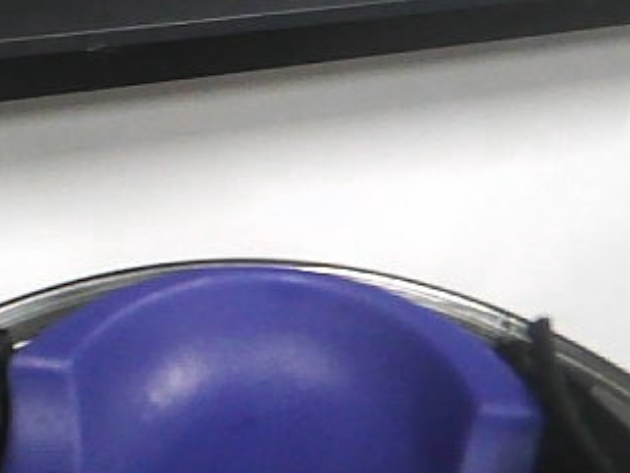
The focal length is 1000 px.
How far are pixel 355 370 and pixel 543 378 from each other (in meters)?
0.018

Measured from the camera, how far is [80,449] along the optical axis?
0.304 ft

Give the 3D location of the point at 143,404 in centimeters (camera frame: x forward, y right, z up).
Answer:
(9.8, -1.6, -1.6)

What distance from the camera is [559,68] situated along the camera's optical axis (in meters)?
0.492

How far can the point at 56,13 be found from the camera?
0.324m

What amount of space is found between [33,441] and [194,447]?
0.015 m

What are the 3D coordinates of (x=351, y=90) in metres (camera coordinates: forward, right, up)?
(0.450, 0.017, 0.066)

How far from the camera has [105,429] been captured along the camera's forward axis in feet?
0.311

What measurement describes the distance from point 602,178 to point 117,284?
397mm

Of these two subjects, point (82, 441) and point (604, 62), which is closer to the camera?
point (82, 441)

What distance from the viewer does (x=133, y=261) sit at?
437 millimetres

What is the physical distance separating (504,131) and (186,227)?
16.5 centimetres

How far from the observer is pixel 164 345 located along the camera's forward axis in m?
0.101

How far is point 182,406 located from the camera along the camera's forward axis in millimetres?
100

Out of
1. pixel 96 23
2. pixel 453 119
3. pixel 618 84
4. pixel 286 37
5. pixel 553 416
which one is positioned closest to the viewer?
pixel 553 416

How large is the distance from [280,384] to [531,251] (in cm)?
43.9

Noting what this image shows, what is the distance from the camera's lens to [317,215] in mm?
467

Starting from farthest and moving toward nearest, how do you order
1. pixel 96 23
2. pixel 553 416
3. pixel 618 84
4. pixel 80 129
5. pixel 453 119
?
1. pixel 618 84
2. pixel 453 119
3. pixel 80 129
4. pixel 96 23
5. pixel 553 416

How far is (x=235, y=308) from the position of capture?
106mm

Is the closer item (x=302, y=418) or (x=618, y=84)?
(x=302, y=418)

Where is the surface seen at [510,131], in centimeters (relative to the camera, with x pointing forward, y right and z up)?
(49.4, 9.6, 5.2)

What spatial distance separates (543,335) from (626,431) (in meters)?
0.017

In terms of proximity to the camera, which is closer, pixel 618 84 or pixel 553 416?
pixel 553 416
